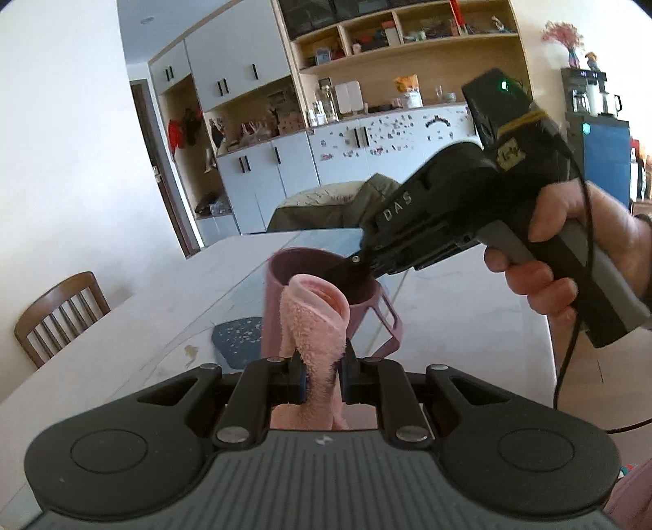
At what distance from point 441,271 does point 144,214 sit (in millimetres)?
1362

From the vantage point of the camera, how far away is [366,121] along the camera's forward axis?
6.192 feet

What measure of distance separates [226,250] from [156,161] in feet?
9.32

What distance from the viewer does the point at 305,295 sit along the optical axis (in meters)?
0.11

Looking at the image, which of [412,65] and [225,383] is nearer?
[225,383]

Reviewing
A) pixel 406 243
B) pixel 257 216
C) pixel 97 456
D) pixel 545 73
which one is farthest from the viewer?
pixel 257 216

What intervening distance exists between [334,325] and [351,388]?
0.03 m

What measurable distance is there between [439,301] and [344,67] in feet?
7.49

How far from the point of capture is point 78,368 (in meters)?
0.38

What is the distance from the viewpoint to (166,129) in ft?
8.76

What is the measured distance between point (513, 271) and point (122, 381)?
1.518 feet

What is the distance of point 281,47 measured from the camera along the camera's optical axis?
1.79 meters

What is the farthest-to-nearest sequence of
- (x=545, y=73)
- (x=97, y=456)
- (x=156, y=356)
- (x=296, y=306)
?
1. (x=545, y=73)
2. (x=156, y=356)
3. (x=296, y=306)
4. (x=97, y=456)

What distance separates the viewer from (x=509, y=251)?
0.502 ft

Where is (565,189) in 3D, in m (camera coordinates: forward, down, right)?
(0.120, -0.044, 0.128)

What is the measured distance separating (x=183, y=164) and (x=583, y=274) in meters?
3.44

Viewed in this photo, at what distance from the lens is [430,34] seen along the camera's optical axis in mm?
1538

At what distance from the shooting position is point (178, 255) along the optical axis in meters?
1.46

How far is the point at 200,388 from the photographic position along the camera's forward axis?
0.08 m

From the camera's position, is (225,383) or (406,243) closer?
(225,383)

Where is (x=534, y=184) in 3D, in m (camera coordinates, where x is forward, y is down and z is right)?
(0.128, -0.046, 0.111)

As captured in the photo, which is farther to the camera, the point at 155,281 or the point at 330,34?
the point at 330,34

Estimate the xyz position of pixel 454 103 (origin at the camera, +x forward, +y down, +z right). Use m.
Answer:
(1.606, -1.071, 0.832)
